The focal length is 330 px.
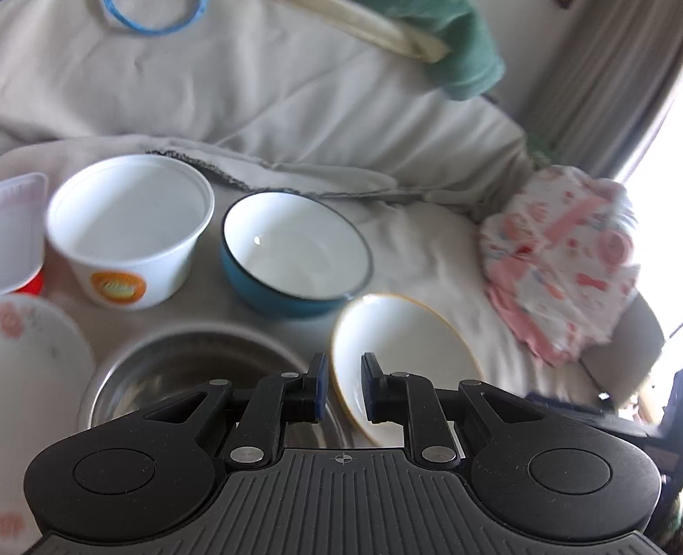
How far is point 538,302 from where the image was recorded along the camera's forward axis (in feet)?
1.60

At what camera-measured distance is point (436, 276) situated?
0.46 m

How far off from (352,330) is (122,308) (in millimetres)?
191

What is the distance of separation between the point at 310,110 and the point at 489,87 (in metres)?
0.33

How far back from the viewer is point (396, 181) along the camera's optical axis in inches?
24.03

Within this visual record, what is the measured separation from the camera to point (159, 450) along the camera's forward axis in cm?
5.5

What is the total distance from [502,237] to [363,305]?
0.47 m

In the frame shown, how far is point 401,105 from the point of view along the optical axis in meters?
0.52

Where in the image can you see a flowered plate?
(32, 355)

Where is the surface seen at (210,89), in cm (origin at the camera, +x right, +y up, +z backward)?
(-18.3, 26.3, -37.3)

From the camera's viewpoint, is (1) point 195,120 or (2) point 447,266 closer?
(1) point 195,120

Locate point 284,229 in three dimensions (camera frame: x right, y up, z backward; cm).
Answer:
(-5.8, 4.8, -32.3)

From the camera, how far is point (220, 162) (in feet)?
1.28

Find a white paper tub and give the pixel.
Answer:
(127,224)

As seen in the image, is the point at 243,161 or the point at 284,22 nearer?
the point at 284,22

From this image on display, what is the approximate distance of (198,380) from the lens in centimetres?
20.0

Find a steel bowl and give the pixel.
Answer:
(197, 368)

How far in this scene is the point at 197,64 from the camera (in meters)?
0.34

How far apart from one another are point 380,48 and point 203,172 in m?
0.34

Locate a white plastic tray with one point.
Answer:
(15, 229)

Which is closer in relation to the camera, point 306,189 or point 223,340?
point 223,340
